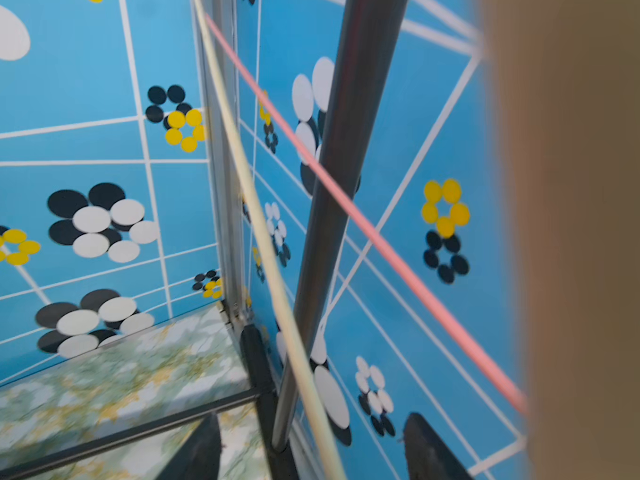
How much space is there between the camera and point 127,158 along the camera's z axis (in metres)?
0.394

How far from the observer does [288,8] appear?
0.882ft

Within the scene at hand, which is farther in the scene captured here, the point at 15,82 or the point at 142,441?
the point at 142,441

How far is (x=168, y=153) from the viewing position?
421 mm

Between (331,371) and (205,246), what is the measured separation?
31.0 centimetres

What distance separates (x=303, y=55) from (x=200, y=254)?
39.3cm

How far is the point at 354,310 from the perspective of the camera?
0.998 ft

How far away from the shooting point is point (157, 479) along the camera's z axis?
2.46 inches

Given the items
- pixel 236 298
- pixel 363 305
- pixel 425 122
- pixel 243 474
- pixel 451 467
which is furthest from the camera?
pixel 236 298

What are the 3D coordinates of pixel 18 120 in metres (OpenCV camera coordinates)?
(-0.309, -0.114, 0.312)

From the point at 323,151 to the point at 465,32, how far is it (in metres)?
0.084

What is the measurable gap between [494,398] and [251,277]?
1.415ft

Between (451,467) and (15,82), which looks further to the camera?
(15,82)

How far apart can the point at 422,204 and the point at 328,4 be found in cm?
14.8

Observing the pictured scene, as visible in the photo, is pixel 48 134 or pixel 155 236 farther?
pixel 155 236

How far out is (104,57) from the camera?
1.061 ft

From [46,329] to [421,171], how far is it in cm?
58.8

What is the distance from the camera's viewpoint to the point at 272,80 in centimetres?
31.9

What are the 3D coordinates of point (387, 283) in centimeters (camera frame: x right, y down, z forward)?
(5.3, 3.3, 25.3)

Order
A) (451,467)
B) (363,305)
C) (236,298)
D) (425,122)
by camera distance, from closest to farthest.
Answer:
(451,467) < (425,122) < (363,305) < (236,298)

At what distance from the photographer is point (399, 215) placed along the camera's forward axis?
8.75 inches

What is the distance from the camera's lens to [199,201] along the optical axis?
1.625 ft

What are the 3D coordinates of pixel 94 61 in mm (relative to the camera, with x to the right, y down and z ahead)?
(-234, -172, 320)
